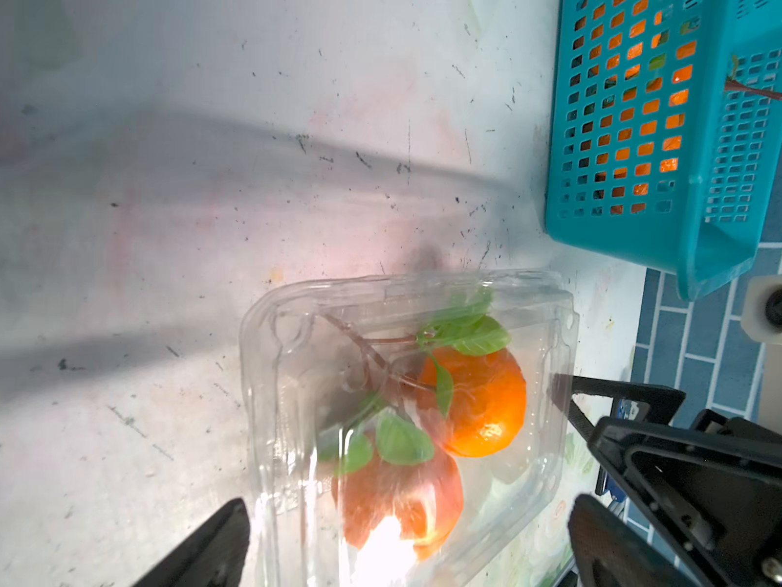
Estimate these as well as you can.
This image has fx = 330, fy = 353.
How big is the sideways gap from the hand to the teal basket at x=666, y=147, and which way?
=> Just about 14.6 cm to the right.
Determine the axial distance between the fingertips and the teal basket at x=666, y=147.
=> Close to 14.5 cm.
